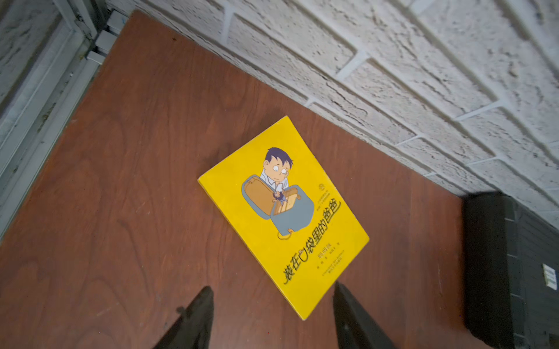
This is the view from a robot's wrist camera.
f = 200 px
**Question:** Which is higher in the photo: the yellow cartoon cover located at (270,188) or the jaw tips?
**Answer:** The yellow cartoon cover located at (270,188).

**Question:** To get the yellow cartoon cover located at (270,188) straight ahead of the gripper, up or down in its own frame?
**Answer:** Down.

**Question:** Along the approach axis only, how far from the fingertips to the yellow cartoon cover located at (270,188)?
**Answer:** 16.1 centimetres.

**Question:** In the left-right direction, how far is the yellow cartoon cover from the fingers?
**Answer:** Left: 0.7 centimetres.

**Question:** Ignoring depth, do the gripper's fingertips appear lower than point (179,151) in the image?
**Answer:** Yes.

